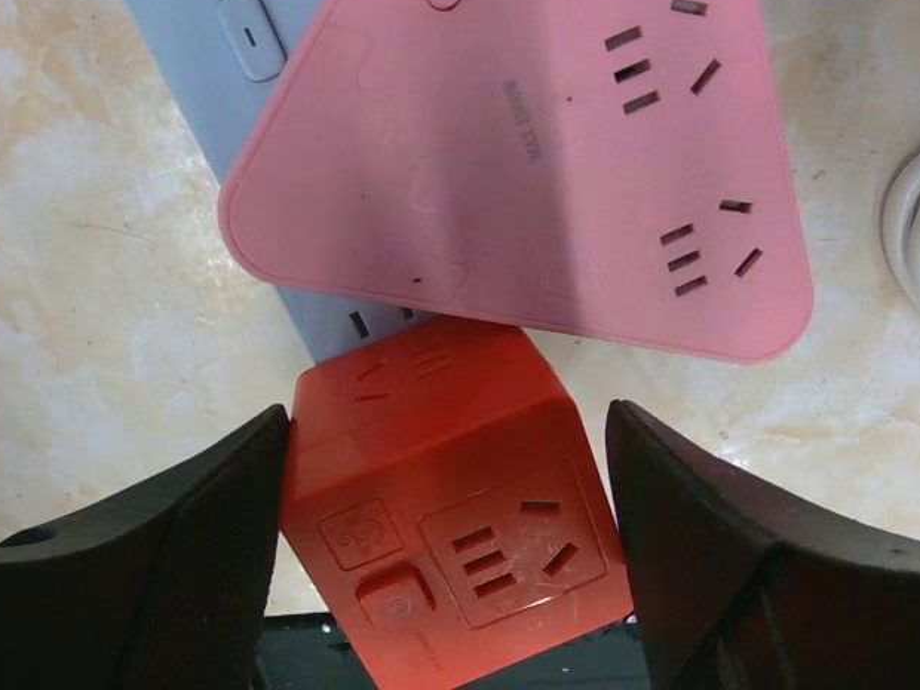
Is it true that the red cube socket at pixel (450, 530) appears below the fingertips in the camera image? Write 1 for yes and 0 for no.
1.
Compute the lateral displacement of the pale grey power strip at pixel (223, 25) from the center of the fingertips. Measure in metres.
Left by 0.048 metres.
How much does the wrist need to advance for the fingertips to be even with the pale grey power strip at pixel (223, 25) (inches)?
2.1 inches.
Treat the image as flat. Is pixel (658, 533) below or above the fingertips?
Below.
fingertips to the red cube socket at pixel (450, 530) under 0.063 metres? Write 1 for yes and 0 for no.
1
